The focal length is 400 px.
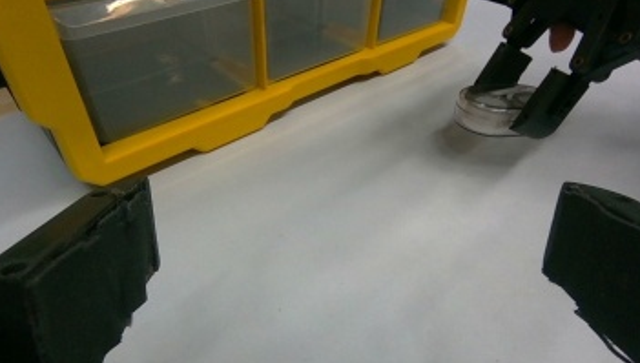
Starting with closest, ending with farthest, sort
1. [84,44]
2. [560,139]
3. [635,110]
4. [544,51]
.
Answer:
[84,44] < [560,139] < [635,110] < [544,51]

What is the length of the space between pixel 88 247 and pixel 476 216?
21.4 centimetres

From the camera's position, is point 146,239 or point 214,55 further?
point 214,55

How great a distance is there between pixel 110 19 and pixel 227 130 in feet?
0.33

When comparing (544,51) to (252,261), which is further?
(544,51)

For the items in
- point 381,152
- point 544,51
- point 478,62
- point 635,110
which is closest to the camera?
point 381,152

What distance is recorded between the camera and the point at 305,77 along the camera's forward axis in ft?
1.01

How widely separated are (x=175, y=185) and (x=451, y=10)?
0.33 meters

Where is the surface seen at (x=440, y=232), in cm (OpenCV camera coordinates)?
(6.8, 2.9, 22.4)

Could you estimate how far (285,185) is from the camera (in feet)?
0.81

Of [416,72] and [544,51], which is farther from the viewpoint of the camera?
[544,51]

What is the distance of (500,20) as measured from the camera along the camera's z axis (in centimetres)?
50.3

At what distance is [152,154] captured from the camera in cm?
23.8

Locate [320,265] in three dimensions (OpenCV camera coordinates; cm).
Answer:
(0.0, 4.3, 20.3)

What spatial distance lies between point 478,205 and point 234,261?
149 millimetres

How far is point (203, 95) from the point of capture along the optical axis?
0.850 feet

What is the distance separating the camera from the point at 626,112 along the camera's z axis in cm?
34.4

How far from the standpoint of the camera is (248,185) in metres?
0.25

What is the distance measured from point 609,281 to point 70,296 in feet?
0.30

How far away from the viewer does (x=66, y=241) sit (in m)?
0.07

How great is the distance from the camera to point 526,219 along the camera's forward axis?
0.24 m

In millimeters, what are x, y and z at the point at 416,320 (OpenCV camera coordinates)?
(44, 64, 183)

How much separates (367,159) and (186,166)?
12.0 centimetres
